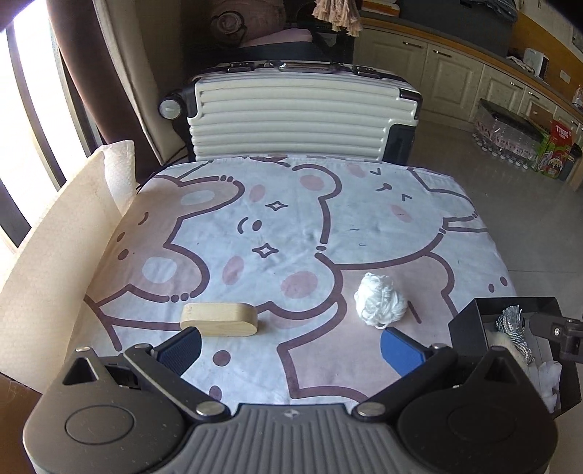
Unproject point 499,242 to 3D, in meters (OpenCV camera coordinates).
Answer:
(0.647, -0.071, 0.656)

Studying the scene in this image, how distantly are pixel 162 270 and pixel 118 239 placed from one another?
0.144m

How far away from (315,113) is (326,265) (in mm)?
309

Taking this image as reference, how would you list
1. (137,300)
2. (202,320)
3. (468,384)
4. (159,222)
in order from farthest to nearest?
(159,222) > (137,300) > (202,320) > (468,384)

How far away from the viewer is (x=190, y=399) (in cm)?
6.3

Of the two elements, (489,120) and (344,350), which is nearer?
(344,350)

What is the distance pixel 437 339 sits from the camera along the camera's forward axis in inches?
12.05

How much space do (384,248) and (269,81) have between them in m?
0.362

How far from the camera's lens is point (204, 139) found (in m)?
0.509

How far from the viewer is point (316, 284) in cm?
35.8

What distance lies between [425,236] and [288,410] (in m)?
0.431

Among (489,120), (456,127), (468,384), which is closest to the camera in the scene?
(468,384)

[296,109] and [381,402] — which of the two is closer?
[381,402]

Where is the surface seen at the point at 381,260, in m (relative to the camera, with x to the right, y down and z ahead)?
(0.134, -0.008, 0.383)

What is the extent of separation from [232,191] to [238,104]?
0.576 feet

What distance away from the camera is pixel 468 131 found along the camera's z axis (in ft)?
3.838

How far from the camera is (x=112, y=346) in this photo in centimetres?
30.1

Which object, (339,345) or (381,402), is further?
(339,345)

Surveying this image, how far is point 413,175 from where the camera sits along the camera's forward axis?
516 millimetres

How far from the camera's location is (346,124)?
19.11 inches

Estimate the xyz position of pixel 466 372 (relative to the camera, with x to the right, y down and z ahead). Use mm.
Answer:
(65, 40, 79)

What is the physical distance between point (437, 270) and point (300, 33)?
66.2cm

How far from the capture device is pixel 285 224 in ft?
1.397
